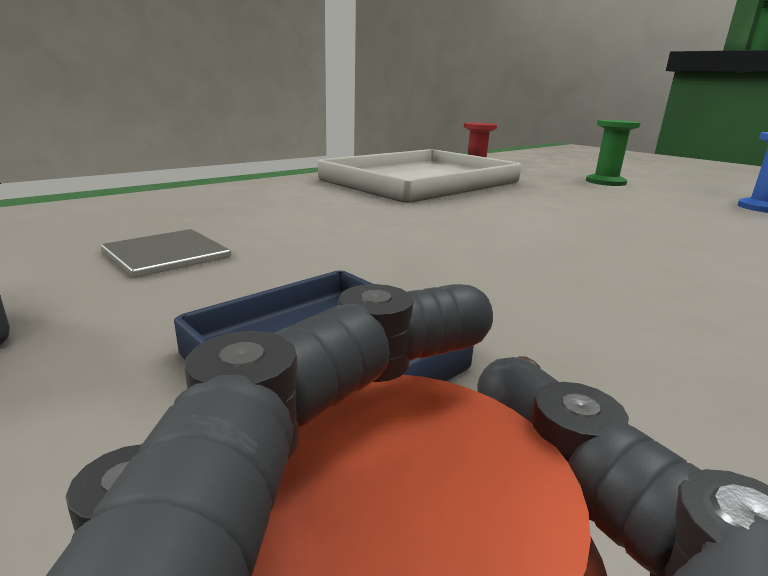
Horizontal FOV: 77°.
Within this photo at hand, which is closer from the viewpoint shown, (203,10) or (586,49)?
(586,49)

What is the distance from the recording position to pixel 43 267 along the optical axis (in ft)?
1.37

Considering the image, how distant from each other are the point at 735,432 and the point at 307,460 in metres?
0.25

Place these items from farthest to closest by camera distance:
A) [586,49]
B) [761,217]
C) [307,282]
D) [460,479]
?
[586,49]
[761,217]
[307,282]
[460,479]

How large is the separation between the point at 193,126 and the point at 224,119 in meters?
0.40

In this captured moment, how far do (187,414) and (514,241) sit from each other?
1.678ft

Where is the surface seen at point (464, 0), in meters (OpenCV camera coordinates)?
(0.780, -2.785, 4.665)

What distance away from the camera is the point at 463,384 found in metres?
0.28

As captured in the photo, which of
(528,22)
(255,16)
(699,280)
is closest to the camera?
(699,280)

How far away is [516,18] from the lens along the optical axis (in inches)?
170.65

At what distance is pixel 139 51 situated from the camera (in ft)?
16.50

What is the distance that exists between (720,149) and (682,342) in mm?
1627

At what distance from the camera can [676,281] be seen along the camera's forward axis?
44.3 cm

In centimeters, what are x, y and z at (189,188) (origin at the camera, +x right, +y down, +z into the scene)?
(-29.6, -15.1, 73.3)

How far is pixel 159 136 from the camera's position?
213.18 inches

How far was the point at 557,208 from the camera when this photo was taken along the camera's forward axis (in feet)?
2.29

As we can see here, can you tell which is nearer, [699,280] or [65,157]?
[699,280]

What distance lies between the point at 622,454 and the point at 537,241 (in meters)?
0.47

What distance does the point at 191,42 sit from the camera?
534.4 cm

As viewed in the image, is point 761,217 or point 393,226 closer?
point 393,226

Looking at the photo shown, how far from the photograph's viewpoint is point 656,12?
11.667 ft

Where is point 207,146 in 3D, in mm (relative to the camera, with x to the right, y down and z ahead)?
(-2133, -1710, 5819)

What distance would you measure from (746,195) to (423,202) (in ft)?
1.95
